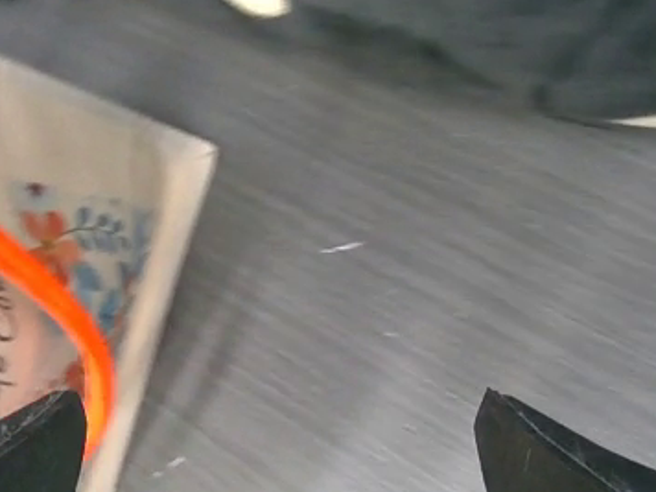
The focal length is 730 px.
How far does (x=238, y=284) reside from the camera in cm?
46.0

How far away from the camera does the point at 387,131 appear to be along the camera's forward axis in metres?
0.444

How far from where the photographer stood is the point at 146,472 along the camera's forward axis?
457 mm

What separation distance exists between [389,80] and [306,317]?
15.1cm

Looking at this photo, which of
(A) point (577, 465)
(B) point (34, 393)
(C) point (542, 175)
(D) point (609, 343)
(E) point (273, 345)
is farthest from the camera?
(E) point (273, 345)

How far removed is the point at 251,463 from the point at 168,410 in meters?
0.068

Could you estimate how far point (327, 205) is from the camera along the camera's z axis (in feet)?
1.473

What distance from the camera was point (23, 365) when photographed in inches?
12.30

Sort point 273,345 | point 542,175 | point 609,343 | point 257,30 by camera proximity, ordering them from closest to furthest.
point 257,30, point 609,343, point 542,175, point 273,345

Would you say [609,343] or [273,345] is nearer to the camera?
[609,343]

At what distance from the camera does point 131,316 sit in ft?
1.473

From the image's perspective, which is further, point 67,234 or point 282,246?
point 282,246

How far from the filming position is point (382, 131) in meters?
0.445

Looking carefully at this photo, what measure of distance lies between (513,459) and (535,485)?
1.1 cm

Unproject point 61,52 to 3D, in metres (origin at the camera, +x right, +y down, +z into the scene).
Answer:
(-0.198, -0.143, 0.542)

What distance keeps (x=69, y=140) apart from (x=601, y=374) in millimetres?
305

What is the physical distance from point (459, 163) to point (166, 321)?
0.211m

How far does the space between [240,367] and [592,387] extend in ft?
0.673

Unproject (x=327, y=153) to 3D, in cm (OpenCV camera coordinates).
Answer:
(-0.1, -5.6, 45.5)

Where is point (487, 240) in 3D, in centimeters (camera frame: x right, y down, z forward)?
(8.9, -0.2, 41.3)

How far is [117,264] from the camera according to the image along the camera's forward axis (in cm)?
40.3

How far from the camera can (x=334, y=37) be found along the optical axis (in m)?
0.322

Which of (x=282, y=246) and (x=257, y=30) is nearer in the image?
(x=257, y=30)
